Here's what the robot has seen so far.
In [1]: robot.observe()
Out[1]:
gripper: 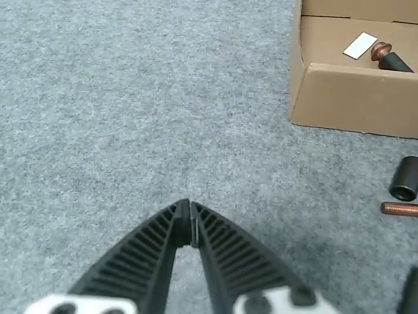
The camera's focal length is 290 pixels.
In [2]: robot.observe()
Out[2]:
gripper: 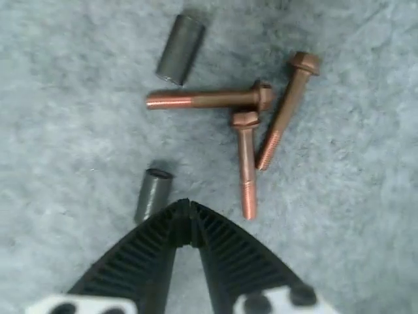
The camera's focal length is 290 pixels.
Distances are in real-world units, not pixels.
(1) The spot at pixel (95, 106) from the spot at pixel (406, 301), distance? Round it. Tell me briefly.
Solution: Around 11 inches.
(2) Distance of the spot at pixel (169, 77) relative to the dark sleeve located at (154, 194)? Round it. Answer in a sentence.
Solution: That's roughly 3 inches.
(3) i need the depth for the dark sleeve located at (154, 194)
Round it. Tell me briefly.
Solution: 7 inches.
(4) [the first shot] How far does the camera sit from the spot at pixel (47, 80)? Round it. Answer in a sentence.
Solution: Its depth is about 12 inches.
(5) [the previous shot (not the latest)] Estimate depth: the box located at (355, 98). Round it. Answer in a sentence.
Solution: The depth is 9 inches.
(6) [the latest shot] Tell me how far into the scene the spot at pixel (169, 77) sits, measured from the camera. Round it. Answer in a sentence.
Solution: It's about 6 inches away.
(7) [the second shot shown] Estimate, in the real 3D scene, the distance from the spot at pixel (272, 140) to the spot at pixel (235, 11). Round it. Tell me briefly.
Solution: approx 3 inches
